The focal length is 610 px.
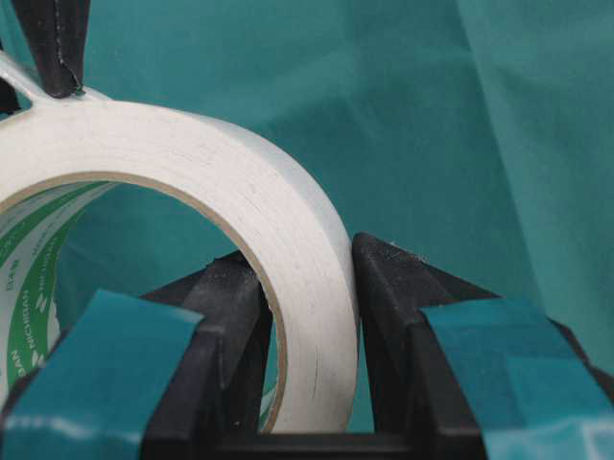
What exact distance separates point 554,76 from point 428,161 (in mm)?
74

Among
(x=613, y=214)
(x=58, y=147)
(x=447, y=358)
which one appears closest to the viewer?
(x=447, y=358)

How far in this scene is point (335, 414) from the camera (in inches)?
4.98

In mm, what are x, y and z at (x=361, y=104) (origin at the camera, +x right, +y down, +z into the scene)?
(34, -63, 315)

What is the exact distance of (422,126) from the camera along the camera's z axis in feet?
1.020

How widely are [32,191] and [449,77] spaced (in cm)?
23.9

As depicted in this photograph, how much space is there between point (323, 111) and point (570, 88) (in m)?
0.123

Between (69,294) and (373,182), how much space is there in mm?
177

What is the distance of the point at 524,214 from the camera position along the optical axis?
0.995 ft

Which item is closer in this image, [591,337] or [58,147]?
[58,147]

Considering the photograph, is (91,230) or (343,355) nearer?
(343,355)

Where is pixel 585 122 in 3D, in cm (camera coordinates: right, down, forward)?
(14.2, -5.1, 29.9)

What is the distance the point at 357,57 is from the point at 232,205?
0.219 m

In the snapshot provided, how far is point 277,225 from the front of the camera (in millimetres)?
120

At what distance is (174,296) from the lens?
4.10 inches

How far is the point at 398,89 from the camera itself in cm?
31.3

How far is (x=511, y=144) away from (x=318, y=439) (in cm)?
25.8

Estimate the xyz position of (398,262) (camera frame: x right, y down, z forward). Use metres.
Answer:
(0.021, 0.007, 0.122)

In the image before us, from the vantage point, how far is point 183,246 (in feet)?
1.072

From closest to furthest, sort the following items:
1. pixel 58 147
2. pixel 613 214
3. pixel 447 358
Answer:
1. pixel 447 358
2. pixel 58 147
3. pixel 613 214

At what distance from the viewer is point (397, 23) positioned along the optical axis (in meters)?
0.312

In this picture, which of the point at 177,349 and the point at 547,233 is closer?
the point at 177,349

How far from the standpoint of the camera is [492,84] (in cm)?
30.7
